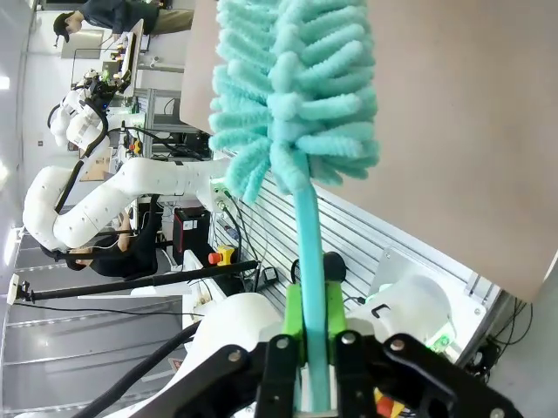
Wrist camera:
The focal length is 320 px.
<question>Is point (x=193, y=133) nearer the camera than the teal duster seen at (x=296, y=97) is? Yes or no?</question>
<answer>no</answer>
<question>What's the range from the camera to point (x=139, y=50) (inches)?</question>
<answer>approx. 77.3 in</answer>
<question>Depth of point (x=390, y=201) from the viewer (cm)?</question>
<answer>approx. 42.6 cm</answer>
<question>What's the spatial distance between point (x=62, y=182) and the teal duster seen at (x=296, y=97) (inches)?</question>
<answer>approx. 41.4 in</answer>
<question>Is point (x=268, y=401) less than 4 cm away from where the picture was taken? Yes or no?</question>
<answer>no</answer>
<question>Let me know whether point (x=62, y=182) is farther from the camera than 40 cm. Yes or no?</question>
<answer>yes</answer>
